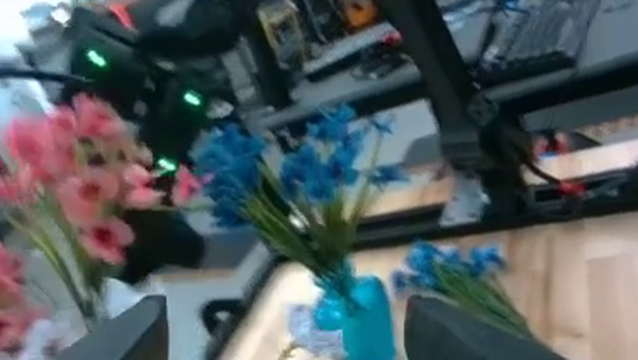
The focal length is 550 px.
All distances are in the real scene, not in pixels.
direct distance the spot at pixel (537, 33)–the spot at pixel (565, 352) = 29.1 inches
farther object (the spot at pixel (565, 352) | the spot at pixel (418, 340)) = the spot at pixel (565, 352)
viewer distance to the spot at pixel (129, 243) = 15.4 inches
the spot at pixel (268, 264)-to-spot at pixel (377, 85) depth gap = 7.5 inches
the spot at pixel (537, 33) z distance from camera = 43.8 inches
estimated depth of the spot at pixel (542, 247) = 27.3 inches
